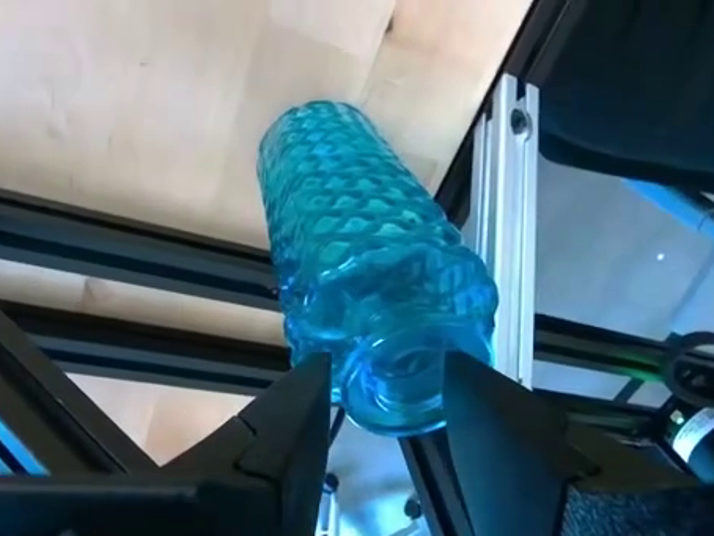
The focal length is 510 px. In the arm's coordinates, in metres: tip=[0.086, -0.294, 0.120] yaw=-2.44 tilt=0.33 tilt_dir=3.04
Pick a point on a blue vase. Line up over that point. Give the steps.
Blue vase: at (368, 321)
Where the gripper would land: (386, 357)
Offset right in the image ≈ -0.003 m
Offset up in the image ≈ 0.006 m
Image right, in the arm's axes = (cos(yaw), sin(yaw)) = (cos(-2.44), sin(-2.44)) = (-0.764, -0.645)
Image up, in the arm's axes = (-sin(yaw), cos(yaw)) = (0.645, -0.764)
Move = offset right * image right + offset up * image up = -0.003 * (-0.764, -0.645) + 0.006 * (0.645, -0.764) = (0.006, -0.003) m
Target = tip + move = (0.086, -0.294) + (0.006, -0.003) = (0.092, -0.297) m
Distance to move = sqrt(0.006^2 + (-0.003)^2) = 0.007 m
Already lined up (within 0.02 m)? 0.007 < 0.02, so yes
